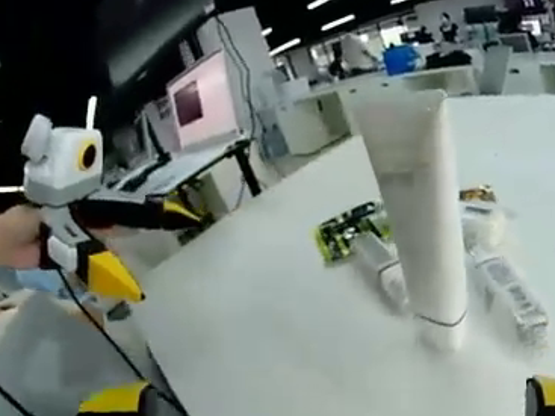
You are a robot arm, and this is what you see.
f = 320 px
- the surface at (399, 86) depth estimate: 2502 millimetres
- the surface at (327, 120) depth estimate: 4024 millimetres
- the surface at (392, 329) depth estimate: 251 millimetres
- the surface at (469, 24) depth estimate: 3843 millimetres
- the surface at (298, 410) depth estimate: 216 millimetres
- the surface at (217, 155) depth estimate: 762 millimetres
